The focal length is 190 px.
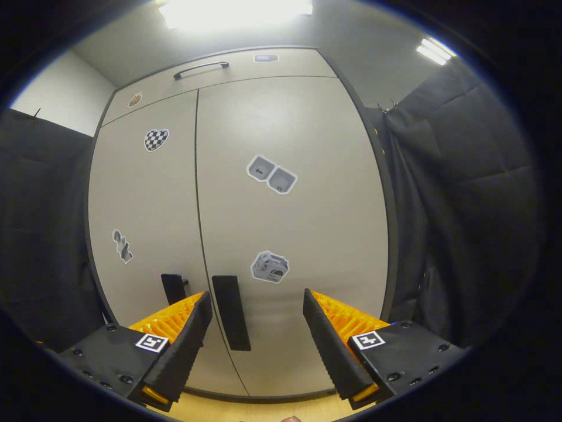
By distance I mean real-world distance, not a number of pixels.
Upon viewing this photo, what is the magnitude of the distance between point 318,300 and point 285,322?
114 millimetres

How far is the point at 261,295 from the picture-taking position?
20.2 cm

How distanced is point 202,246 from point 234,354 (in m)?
0.19

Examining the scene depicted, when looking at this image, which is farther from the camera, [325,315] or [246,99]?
[246,99]

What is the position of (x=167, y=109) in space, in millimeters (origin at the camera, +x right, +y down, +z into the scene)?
(-159, -173, 201)

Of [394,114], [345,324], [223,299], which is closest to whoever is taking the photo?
[345,324]

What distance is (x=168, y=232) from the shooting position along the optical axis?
0.640ft

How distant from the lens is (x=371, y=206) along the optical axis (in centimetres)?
21.3

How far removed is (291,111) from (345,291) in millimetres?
265

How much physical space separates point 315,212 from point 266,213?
0.181 ft

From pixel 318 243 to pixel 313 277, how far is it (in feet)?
0.15

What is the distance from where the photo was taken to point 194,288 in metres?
0.19

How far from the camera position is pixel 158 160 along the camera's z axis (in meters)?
0.20

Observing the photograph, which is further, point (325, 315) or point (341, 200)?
point (341, 200)

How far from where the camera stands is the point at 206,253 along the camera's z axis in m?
0.20

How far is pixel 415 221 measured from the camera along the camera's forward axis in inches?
25.52

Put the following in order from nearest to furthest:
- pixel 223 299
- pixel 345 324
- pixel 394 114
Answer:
pixel 345 324
pixel 223 299
pixel 394 114

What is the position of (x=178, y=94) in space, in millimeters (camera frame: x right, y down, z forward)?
(-147, -207, 204)

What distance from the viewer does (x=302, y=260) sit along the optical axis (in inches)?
8.15

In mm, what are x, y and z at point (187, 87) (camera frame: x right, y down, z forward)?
(-136, -223, 206)

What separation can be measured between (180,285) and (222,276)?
5.3 cm

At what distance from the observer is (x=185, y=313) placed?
9.7cm
